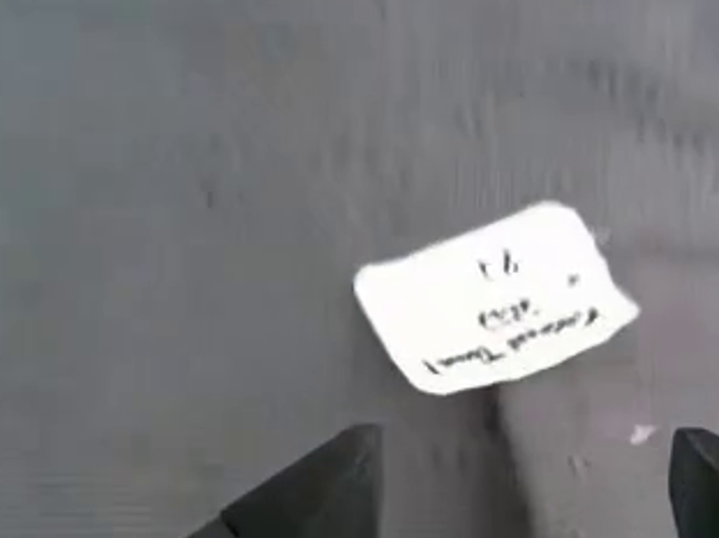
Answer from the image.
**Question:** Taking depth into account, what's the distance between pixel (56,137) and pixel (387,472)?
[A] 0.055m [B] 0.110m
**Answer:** B

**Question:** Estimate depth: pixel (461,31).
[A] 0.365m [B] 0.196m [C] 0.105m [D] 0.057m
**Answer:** B

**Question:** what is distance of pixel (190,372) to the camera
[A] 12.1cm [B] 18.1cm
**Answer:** B

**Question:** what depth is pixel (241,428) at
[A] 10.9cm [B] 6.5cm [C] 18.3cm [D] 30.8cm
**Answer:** C

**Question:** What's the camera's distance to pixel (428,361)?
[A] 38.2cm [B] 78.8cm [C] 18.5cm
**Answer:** C

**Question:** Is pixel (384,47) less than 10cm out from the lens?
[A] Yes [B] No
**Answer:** B

